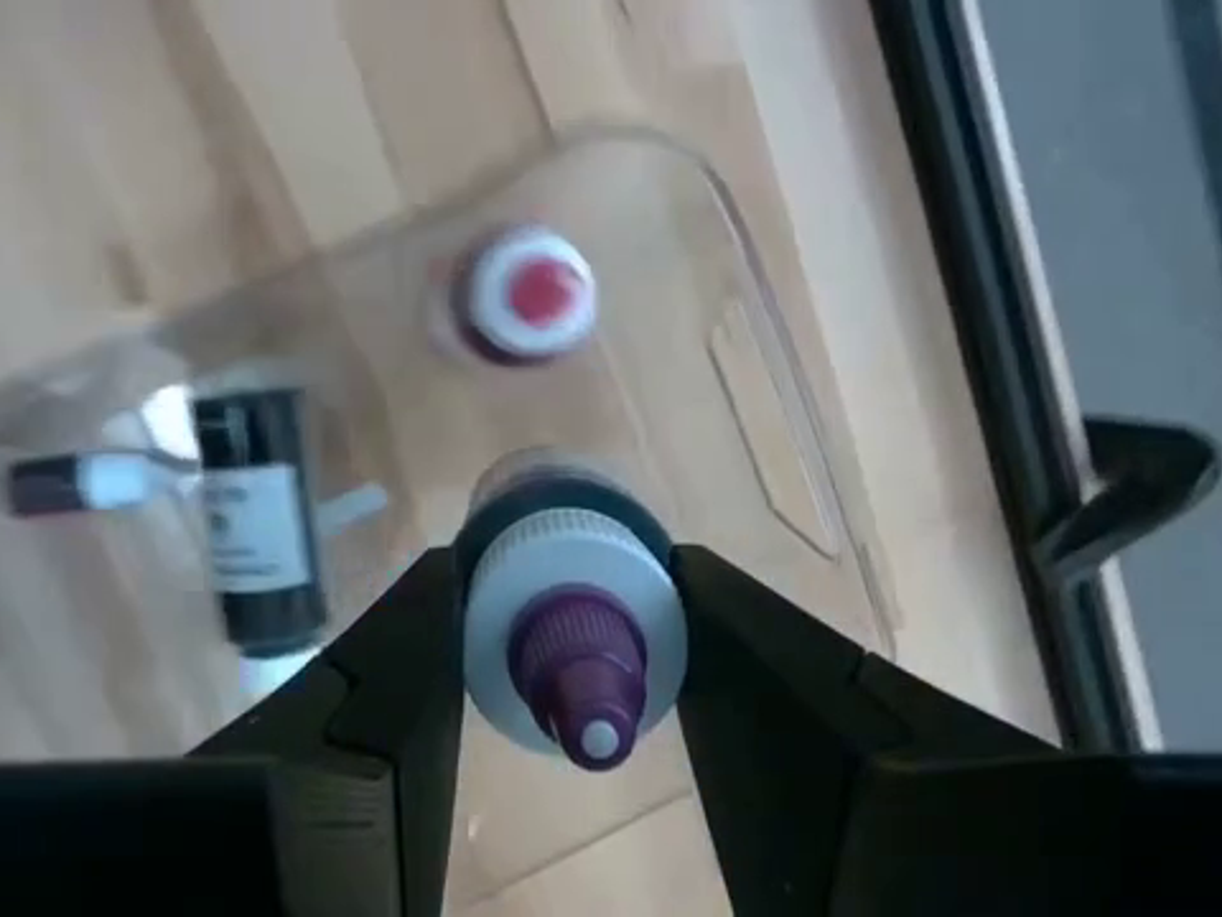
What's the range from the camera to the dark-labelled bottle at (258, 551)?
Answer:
246 millimetres
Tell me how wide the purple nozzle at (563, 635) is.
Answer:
14 millimetres
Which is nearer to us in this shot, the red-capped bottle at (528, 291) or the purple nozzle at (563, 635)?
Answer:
the purple nozzle
